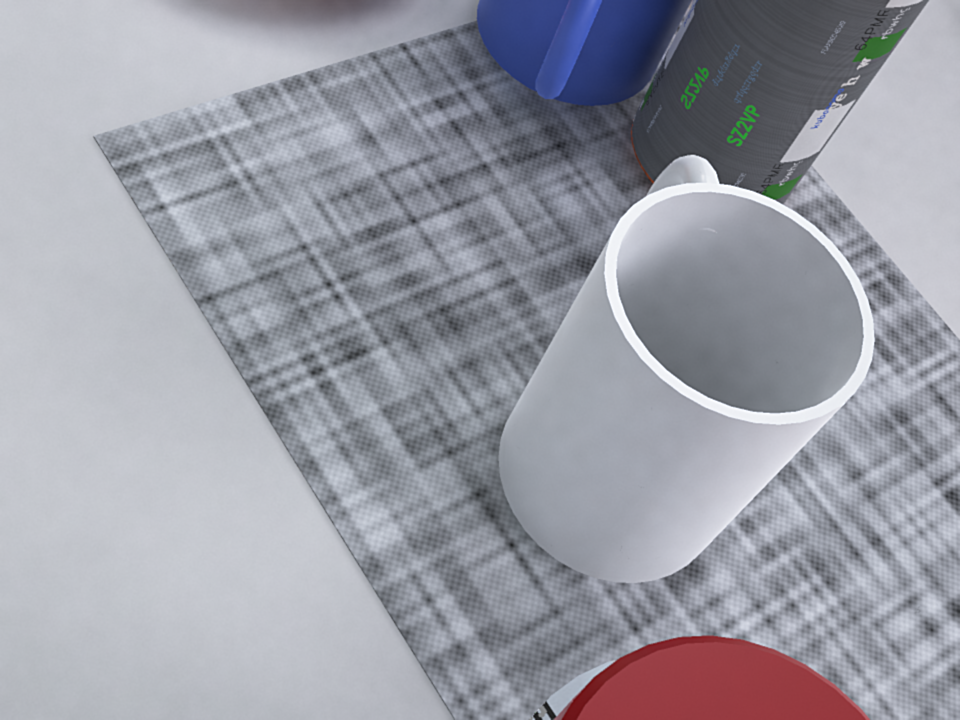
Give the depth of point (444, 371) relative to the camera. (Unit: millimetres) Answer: 438 millimetres.
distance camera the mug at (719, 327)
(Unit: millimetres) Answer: 413 millimetres.
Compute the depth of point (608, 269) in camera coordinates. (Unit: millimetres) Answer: 344 millimetres.
